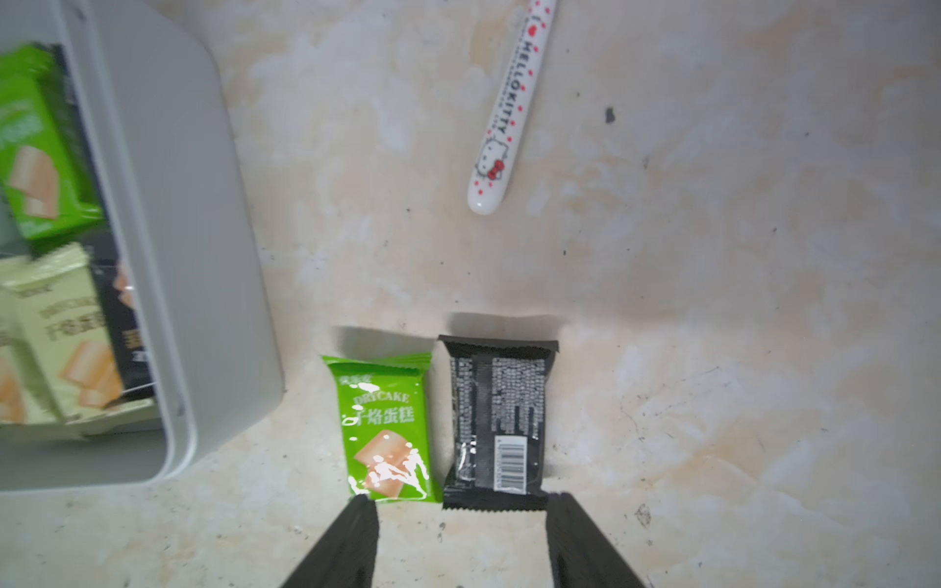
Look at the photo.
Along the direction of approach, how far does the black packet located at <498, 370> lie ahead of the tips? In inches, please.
approximately 2.2 in
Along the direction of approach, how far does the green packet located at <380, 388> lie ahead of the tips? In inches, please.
approximately 2.3 in
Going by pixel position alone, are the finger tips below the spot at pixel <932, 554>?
no
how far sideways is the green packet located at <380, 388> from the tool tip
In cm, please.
4.0 cm left
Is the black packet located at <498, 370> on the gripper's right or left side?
right
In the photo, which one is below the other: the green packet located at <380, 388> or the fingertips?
the fingertips
